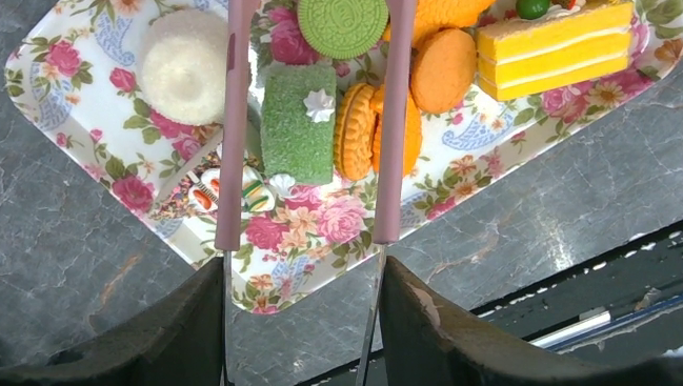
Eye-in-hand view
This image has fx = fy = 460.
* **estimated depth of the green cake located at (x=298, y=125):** 8.2 inches
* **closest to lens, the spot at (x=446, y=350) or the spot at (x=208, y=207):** The spot at (x=446, y=350)
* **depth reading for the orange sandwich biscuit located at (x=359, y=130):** 8.6 inches
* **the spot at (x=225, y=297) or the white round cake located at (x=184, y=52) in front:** The spot at (x=225, y=297)
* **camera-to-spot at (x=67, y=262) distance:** 11.4 inches
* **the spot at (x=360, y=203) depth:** 11.2 inches
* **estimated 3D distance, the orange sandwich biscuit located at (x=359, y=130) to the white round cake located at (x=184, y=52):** 3.5 inches
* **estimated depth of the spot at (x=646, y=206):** 12.1 inches
